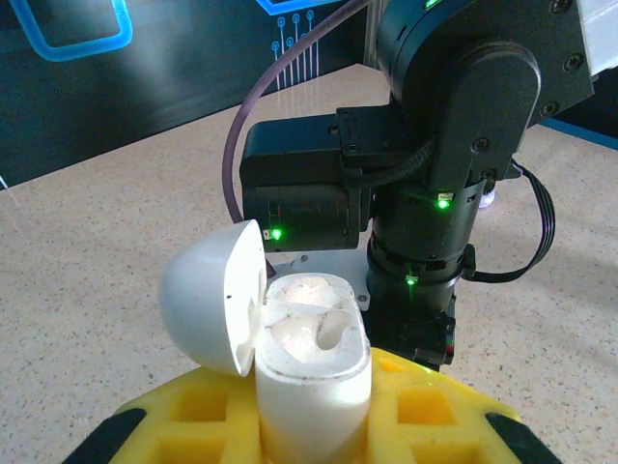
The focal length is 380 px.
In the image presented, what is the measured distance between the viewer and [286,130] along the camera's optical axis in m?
0.188

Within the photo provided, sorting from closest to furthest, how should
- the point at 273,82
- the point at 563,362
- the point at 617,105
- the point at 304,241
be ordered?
the point at 304,241, the point at 563,362, the point at 617,105, the point at 273,82

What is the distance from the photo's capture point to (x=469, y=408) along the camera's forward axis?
6.1 centimetres

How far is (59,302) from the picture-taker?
0.381m

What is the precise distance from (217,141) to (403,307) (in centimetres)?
48.1

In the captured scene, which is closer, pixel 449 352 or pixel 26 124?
pixel 449 352

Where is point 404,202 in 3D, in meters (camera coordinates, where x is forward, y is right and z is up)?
(0.189, 0.048, 0.015)

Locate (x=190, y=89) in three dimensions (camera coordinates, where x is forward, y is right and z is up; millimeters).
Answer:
(651, -206, 247)

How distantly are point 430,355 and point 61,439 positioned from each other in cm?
28.2

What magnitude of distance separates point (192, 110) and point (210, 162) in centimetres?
16.1

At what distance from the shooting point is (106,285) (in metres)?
0.397

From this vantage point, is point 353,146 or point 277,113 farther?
point 277,113

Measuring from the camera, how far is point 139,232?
458mm

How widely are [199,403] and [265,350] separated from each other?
18 millimetres

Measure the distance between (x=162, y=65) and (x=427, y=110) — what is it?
57.7cm

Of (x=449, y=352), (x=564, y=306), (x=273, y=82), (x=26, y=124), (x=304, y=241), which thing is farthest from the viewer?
(x=273, y=82)

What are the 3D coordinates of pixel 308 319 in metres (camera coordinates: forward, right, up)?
(0.072, 0.000, -0.017)

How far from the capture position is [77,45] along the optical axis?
512 millimetres

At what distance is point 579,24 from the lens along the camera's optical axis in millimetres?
125

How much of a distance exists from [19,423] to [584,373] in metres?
0.465

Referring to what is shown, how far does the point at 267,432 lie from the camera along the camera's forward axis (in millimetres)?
60

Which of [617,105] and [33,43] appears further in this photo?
[617,105]

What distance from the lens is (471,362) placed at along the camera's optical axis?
0.327 meters
